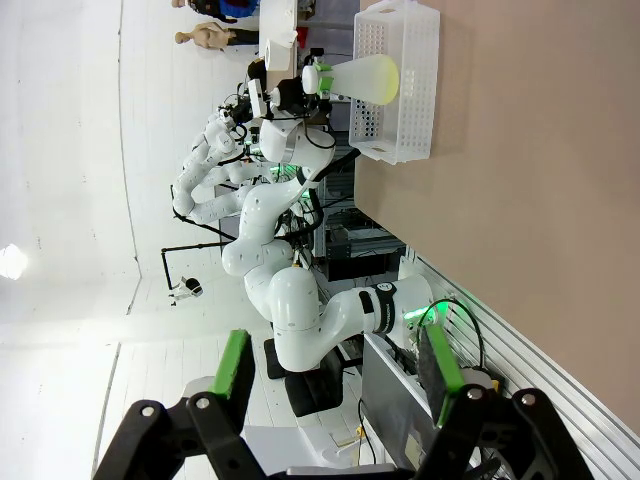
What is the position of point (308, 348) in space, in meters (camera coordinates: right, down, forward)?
(-0.028, 0.235, 0.813)

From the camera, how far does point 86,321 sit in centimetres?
355.7

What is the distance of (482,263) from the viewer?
0.505m

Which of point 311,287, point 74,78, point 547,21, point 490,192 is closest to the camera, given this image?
point 547,21

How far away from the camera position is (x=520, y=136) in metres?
0.403

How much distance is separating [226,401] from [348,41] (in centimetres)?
345.9

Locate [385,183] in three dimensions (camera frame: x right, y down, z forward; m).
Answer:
(0.141, -0.135, 0.780)

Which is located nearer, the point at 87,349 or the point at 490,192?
the point at 490,192

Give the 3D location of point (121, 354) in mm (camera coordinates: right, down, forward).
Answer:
(-2026, 1107, 3215)

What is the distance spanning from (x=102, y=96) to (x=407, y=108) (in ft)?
14.915

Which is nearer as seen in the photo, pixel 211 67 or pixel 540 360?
pixel 540 360

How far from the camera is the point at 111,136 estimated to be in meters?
3.909

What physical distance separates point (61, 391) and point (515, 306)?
3669mm

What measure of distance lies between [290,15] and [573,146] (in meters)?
1.446

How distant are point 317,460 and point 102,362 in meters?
2.881

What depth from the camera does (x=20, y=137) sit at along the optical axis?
11.266ft

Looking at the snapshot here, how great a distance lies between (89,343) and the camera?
3260mm

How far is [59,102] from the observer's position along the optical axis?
3.517 m

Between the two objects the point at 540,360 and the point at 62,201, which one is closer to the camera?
the point at 540,360

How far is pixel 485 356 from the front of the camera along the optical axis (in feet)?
2.255

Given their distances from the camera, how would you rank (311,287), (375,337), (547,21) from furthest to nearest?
(375,337), (311,287), (547,21)

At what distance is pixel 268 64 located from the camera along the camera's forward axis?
1496mm

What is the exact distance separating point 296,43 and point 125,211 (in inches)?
147.99
